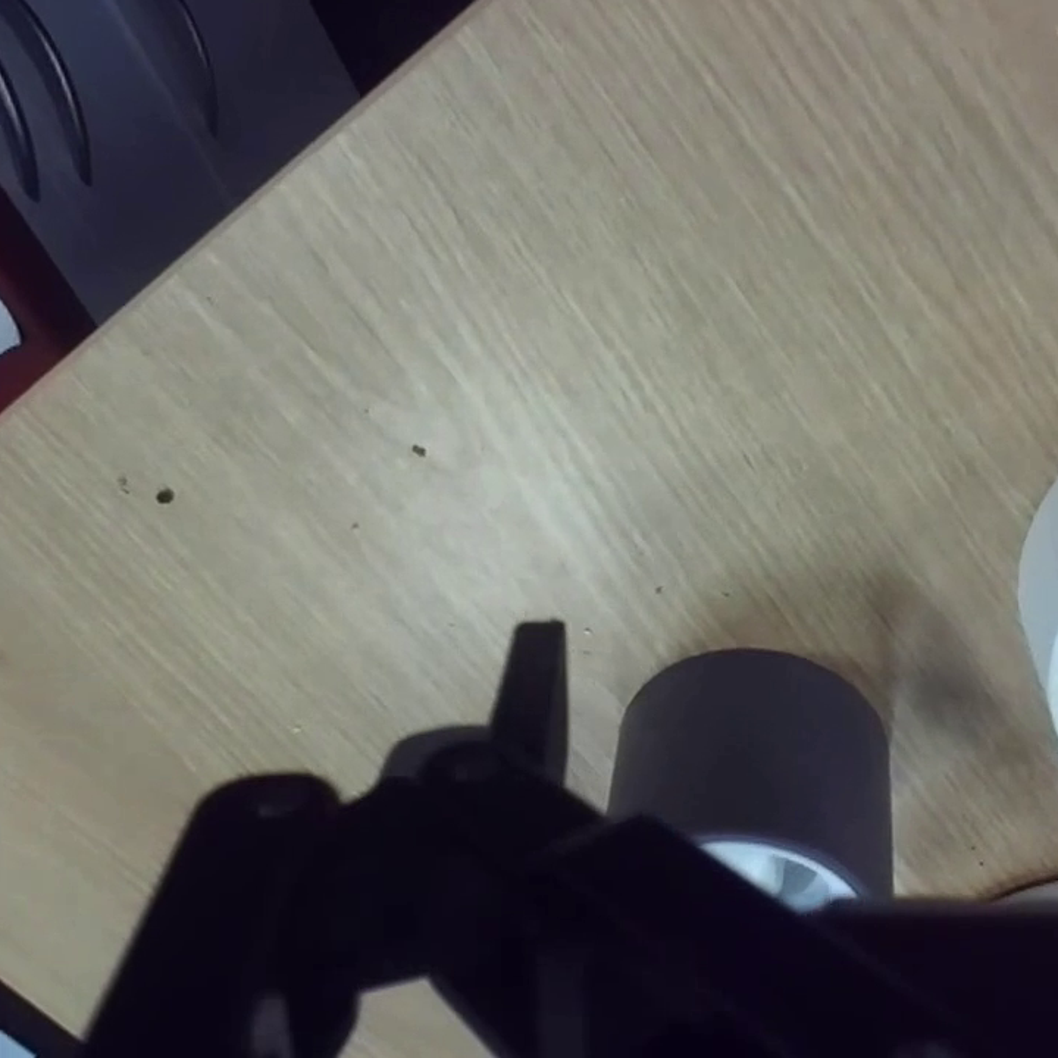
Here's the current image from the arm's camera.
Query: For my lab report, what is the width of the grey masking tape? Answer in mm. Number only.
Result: 92
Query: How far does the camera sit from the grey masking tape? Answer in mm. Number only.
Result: 332
